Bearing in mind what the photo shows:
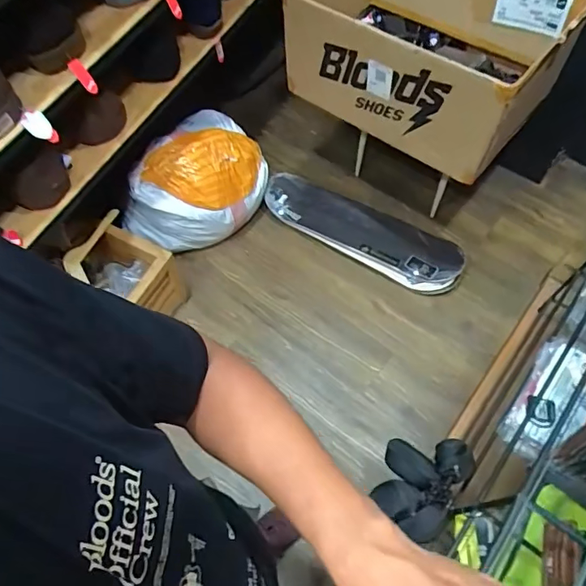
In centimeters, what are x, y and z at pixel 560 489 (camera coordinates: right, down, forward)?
(48.2, 35.3, 86.4)

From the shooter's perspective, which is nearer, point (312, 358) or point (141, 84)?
point (141, 84)

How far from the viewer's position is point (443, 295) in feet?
5.47

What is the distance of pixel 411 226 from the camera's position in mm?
1763

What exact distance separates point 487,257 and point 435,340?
404mm

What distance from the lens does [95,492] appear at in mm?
281

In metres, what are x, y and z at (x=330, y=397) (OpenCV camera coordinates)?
(0.122, 0.337, 1.550)

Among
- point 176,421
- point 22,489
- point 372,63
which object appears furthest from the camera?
point 372,63

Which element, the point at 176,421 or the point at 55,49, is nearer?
the point at 176,421

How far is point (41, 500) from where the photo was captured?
0.25m

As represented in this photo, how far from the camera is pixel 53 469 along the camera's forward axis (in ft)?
0.86

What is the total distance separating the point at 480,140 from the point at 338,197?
0.69m

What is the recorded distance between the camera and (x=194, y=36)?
1.50 metres

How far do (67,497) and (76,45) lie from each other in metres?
1.17

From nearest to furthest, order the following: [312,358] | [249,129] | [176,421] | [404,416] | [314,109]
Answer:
[176,421]
[404,416]
[312,358]
[314,109]
[249,129]

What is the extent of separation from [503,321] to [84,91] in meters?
1.42

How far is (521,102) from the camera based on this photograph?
1184mm

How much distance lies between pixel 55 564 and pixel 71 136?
126.5 cm

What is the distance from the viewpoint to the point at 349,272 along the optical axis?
175.4cm

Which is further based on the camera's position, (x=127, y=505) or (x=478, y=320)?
(x=478, y=320)

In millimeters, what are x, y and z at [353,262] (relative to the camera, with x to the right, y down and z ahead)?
(223, -112, 1768)

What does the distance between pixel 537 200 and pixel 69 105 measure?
165.5cm

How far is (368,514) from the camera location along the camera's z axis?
1.149 ft
